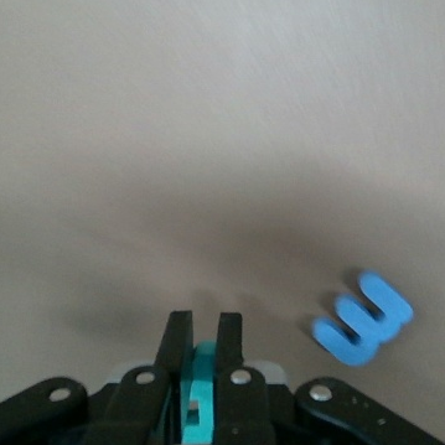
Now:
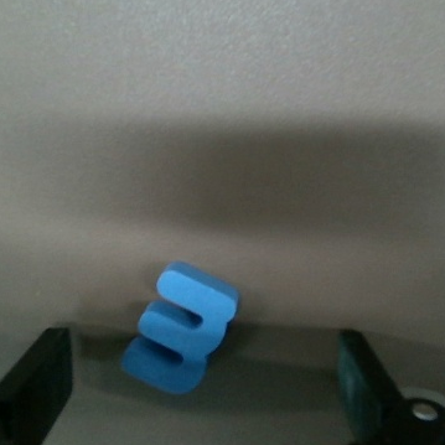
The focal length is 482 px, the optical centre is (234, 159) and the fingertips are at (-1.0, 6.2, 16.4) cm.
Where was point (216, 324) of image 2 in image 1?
[394, 322]
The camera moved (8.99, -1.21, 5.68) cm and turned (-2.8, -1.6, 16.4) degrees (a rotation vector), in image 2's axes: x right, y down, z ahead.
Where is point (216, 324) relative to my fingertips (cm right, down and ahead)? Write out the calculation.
Same point in image 1: (394, 322)
Lens distortion: small
Corrected for the turn = (394, 322) rotated by (2.8, 1.6, -16.4) degrees = (443, 245)
Disparity in x = 443 − 216 = 227 px
Pixels from centre = 443 − 234 = 209 px
Depth = (focal length × move right − pixels from centre × move ahead) / disparity = (482 × 8.99 − 209 × 5.68) / 227 = (4333.18 − 1187.12) / 227 = 3146.06 / 227 = 13.9 cm
Right of the camera = (x − centre x) × depth / focal length = (216 − 234) × 13.9 / 482 = -0.5 cm
Down from the camera = (y − centre y) × depth / focal length = (324 − 159) × 13.9 / 482 = 4.8 cm
From the fingertips = (right, down, depth) − fingertips = (-0.5, 4.8, 13.9) − (-1.0, 6.2, 16.4) = (0.5, -1.4, -2.5) cm
Between the fingers? maybe
